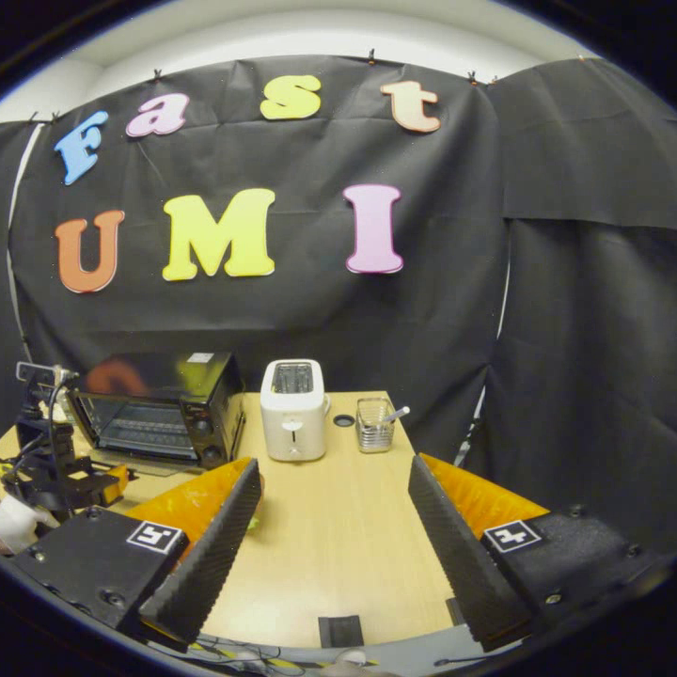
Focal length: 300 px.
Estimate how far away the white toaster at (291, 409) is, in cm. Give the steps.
True size: about 12.4 cm
Edges: (261, 409), (327, 409)
Size in the image = 327 - 261 = 66 px
Distance = focal length * true size / size in the image = 300 * 12.4 / 66 = 56.4 cm
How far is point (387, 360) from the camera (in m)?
0.950
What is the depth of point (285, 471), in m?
0.562
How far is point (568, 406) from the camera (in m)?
0.591
